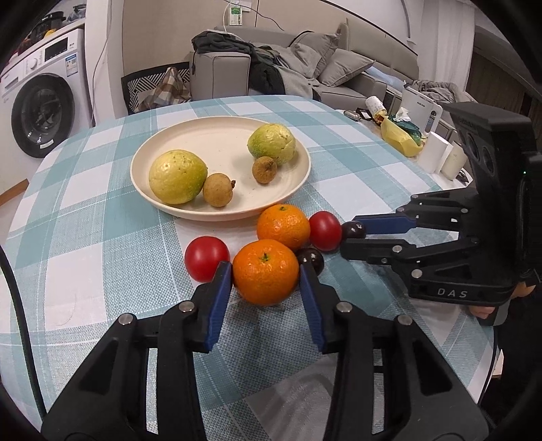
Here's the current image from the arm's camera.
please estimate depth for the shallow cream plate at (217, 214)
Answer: 18.1 centimeters
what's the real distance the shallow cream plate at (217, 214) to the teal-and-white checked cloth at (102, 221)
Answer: 15.7 centimeters
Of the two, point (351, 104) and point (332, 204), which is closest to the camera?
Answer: point (332, 204)
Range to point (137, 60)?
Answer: 117.0 centimeters
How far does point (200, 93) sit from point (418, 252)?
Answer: 152.4 centimeters
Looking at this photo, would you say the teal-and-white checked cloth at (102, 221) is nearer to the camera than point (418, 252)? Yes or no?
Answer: no
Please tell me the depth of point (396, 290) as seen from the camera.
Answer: 16.7 centimeters
